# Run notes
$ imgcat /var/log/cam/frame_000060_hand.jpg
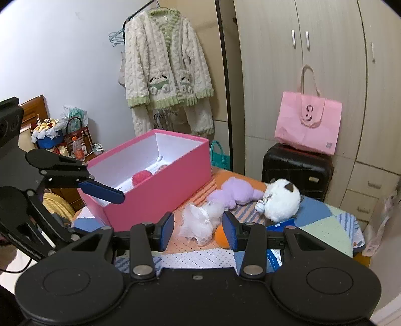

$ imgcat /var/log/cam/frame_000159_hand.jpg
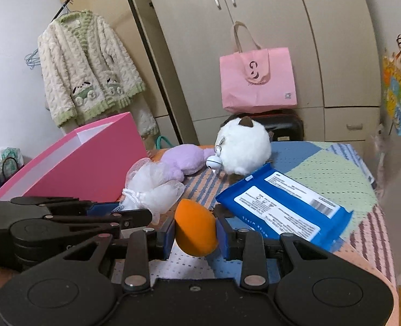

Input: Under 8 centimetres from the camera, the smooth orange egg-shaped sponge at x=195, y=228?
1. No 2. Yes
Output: 1. No
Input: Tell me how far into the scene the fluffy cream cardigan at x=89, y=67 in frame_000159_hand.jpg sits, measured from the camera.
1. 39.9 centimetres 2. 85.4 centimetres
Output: 2. 85.4 centimetres
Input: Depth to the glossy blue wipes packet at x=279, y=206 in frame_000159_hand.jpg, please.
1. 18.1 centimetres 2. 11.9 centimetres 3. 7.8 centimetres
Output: 1. 18.1 centimetres
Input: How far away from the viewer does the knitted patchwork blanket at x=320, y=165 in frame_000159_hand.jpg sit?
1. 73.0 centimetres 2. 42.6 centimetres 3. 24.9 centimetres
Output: 3. 24.9 centimetres
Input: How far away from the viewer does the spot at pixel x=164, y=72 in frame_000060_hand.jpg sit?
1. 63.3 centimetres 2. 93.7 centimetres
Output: 2. 93.7 centimetres
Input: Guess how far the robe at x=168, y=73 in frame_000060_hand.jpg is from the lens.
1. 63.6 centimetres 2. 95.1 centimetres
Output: 2. 95.1 centimetres
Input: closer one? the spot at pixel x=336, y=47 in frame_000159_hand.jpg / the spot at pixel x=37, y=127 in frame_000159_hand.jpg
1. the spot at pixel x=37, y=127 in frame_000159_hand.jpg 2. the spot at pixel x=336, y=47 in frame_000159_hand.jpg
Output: 2. the spot at pixel x=336, y=47 in frame_000159_hand.jpg
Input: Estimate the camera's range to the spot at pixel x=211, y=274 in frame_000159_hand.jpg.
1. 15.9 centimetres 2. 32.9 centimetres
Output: 1. 15.9 centimetres
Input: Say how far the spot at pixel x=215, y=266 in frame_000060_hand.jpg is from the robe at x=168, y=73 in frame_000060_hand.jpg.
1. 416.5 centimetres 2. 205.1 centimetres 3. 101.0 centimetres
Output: 3. 101.0 centimetres
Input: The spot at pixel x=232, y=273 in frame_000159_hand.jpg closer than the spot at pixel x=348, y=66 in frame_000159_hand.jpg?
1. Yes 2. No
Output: 1. Yes
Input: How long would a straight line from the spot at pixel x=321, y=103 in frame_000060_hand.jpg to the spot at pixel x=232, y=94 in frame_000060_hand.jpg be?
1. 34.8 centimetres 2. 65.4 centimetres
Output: 2. 65.4 centimetres
